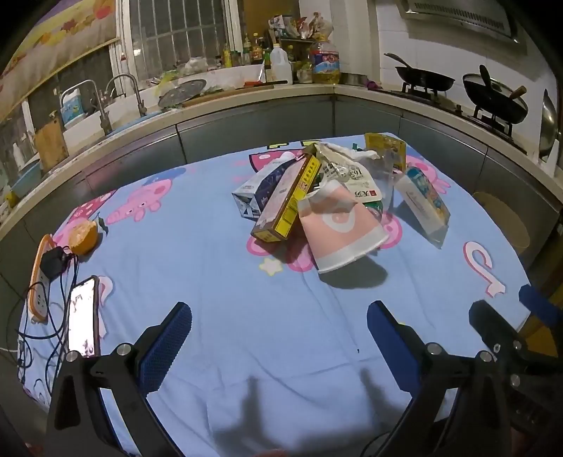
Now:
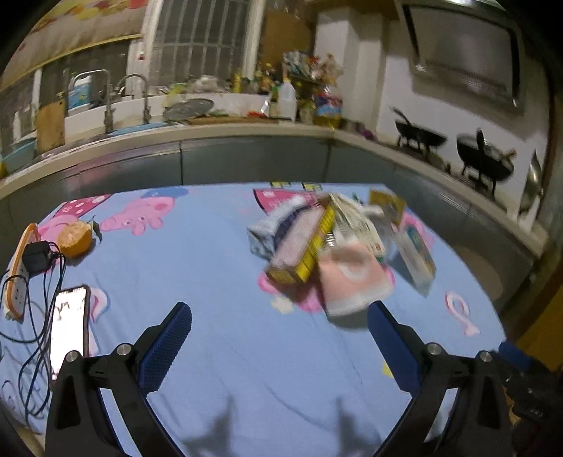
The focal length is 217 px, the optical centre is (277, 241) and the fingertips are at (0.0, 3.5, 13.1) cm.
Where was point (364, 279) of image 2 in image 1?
[353, 230]
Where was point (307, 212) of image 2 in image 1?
[292, 166]
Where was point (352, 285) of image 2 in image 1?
[340, 237]
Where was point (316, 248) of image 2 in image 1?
[297, 201]
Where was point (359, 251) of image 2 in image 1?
[341, 199]
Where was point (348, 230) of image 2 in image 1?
[336, 178]
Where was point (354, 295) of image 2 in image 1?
[343, 249]
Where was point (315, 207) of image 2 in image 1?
[300, 160]
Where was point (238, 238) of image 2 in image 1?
[228, 205]
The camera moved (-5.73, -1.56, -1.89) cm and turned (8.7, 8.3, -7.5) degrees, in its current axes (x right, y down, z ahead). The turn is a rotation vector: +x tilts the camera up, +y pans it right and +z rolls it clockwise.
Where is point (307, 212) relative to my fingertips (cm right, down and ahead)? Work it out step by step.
Match in image 1: (292, 166)
Lens distortion: small
With the camera's turn undone = (292, 166) rotated by (-8.7, -8.3, 7.5) degrees = (268, 202)
Shift in x = 268 − 307 = -39 px
Pixels from centre = 268 − 277 = -9 px
Depth = (focal length × move right − pixels from centre × move ahead) ÷ shift = (217 × (-5.73) − (-9) × (-1.89)) ÷ (-39) = (-1243.41 − 17.01) ÷ (-39) = -1260.42 ÷ (-39) = 32.3 cm
Right of the camera = (x − centre x) × depth ÷ focal length = (307 − 277) × 32.3 ÷ 217 = 4.5 cm
Down from the camera = (y − centre y) × depth ÷ focal length = (212 − 241) × 32.3 ÷ 217 = -4.3 cm
Offset = (right, down, depth) − fingertips = (4.5, -4.3, 32.3) − (0.0, 3.5, 13.1) = (4.5, -7.8, 19.2) cm
If I closed now, would that point be between the fingertips? no
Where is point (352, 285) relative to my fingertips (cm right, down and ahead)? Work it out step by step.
Match in image 1: (340, 237)
Lens distortion: too large to triangulate
Depth ≈ 23.4 cm
Right of the camera ≈ 8.6 cm
Down from the camera ≈ 5.0 cm
Offset = (right, down, depth) − fingertips = (8.6, 5.0, 23.4) − (0.0, 3.5, 13.1) = (8.6, 1.5, 10.3) cm
If I closed now, would that point be between the fingertips? no
